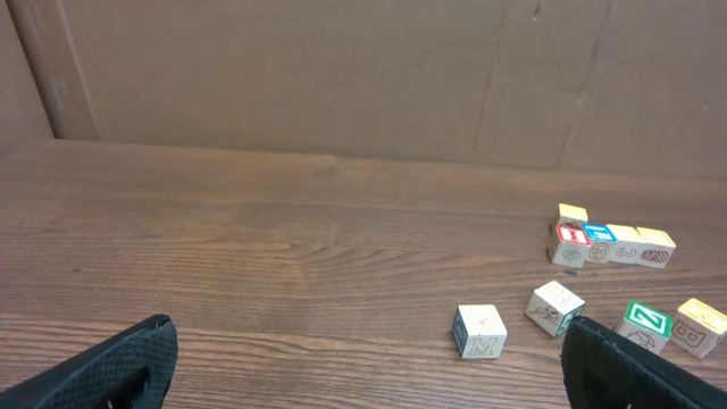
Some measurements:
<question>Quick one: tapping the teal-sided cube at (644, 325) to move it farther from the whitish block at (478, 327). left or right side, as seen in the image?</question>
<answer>Left.</answer>
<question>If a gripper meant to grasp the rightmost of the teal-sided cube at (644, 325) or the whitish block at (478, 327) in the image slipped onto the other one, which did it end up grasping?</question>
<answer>The whitish block.</answer>
